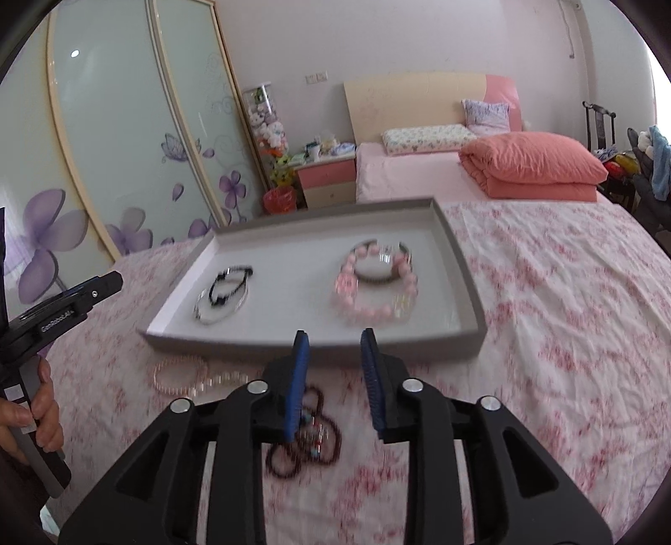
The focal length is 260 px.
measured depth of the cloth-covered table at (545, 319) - 0.164 m
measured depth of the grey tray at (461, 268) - 0.204 m
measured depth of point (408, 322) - 0.203 m
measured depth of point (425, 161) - 1.373 m
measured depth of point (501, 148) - 0.832 m
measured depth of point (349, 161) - 1.753 m
